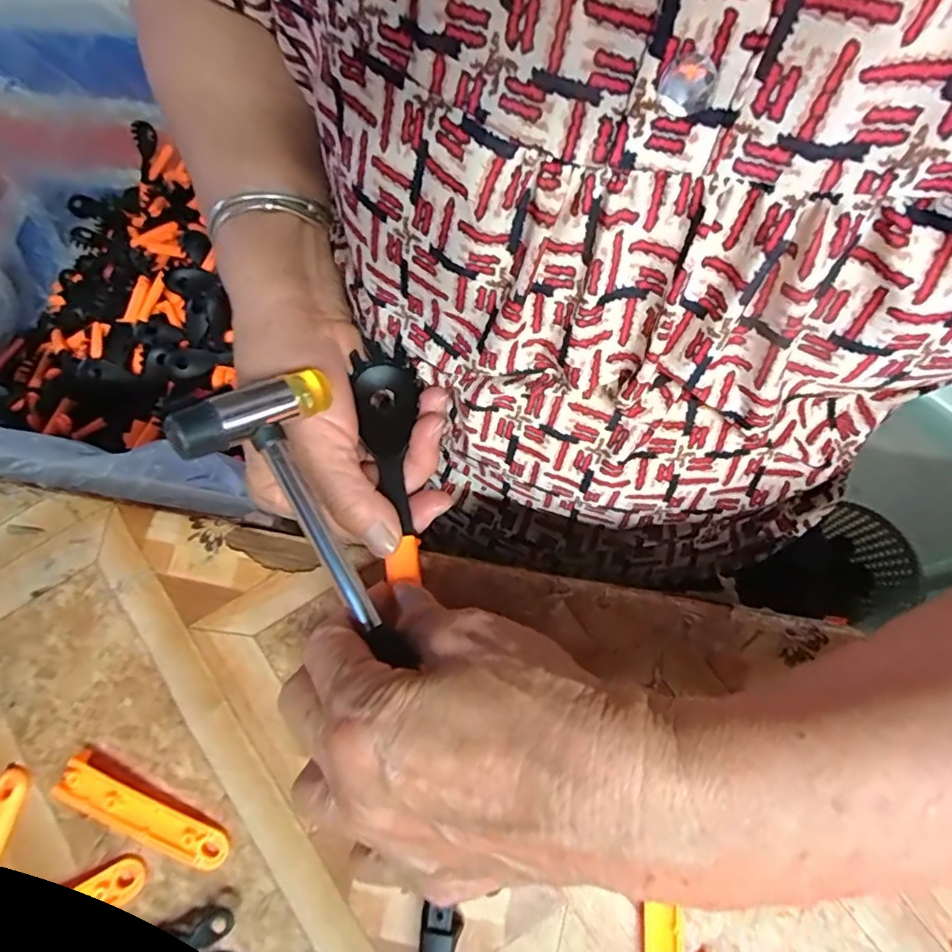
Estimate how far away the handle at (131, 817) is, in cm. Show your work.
Endpoints: (65, 768), (226, 859)
Physical size ≈ 7.7 cm
Size in pixels = √((226 − 65)² + (859 − 768)²) = 185 px
Focal length ≈ 550 px
Depth = focal length × physical size / size in pixels = 550 × 7.7 / 185 = 22.9 cm
